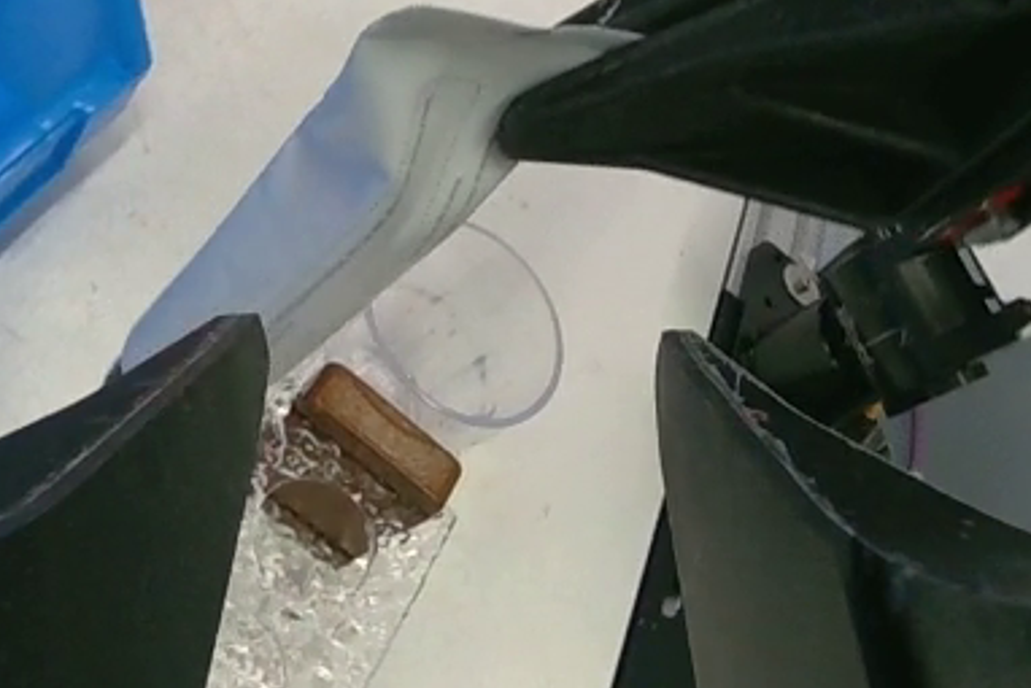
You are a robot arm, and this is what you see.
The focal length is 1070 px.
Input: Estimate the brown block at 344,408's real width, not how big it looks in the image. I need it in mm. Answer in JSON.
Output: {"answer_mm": 21}
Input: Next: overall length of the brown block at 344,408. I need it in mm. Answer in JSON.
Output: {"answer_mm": 58}
